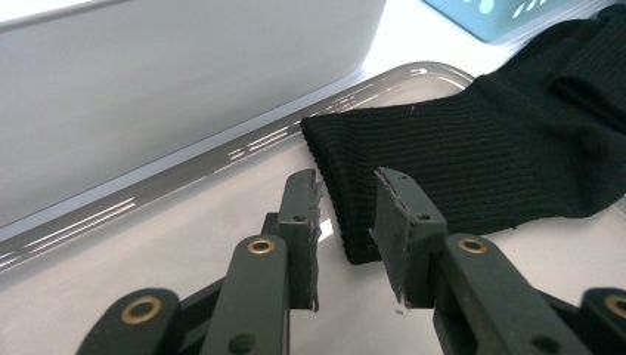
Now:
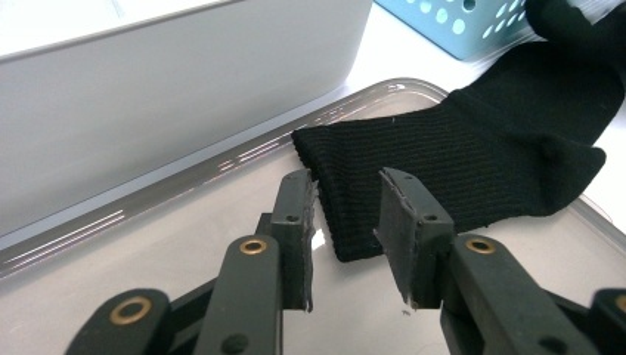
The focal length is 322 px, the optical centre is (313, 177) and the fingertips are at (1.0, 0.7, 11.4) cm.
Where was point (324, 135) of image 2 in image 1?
[335, 124]
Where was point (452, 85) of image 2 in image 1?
[478, 69]
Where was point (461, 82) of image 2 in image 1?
[489, 66]
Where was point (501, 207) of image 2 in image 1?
[530, 207]
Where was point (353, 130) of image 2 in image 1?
[367, 119]
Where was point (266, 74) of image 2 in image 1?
[276, 56]
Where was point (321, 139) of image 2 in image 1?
[332, 129]
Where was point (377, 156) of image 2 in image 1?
[393, 147]
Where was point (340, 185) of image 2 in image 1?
[352, 179]
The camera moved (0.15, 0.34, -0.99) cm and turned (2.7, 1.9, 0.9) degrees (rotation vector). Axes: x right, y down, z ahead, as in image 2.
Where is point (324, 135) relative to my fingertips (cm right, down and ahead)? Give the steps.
In image 1: (335, 124)
Lens distortion: small
Without the rotation = (335, 124) rotated by (-2.7, -1.9, -0.9) degrees = (323, 139)
Parallax in y = 139 − 135 = 4 px, too small to triangulate
Depth by eye ≈ 16.4 cm
Right of the camera = (x − centre x) × depth / focal length = (324 − 313) × 16.4 / 322 = 0.6 cm
Down from the camera = (y − centre y) × depth / focal length = (135 − 177) × 16.4 / 322 = -2.1 cm
From the fingertips = (right, down, depth) − fingertips = (0.6, -2.1, 16.4) − (1.0, 0.7, 11.4) = (-0.4, -2.8, 5.0) cm
Is that point where the fingertips would close? no
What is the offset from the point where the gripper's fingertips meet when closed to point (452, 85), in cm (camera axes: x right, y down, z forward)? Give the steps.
In image 1: (478, 69)
Lens distortion: small
Without the rotation = (478, 69) rotated by (-2.7, -1.9, -0.9) degrees = (461, 85)
Parallax in x = 461 − 452 = 9 px, too small to triangulate
Depth by eye ≈ 21.8 cm
Right of the camera = (x − centre x) × depth / focal length = (452 − 313) × 21.8 / 322 = 9.4 cm
Down from the camera = (y − centre y) × depth / focal length = (85 − 177) × 21.8 / 322 = -6.2 cm
From the fingertips = (right, down, depth) − fingertips = (9.4, -6.2, 21.8) − (1.0, 0.7, 11.4) = (8.4, -6.9, 10.4) cm
Is that point where the fingertips would close? no
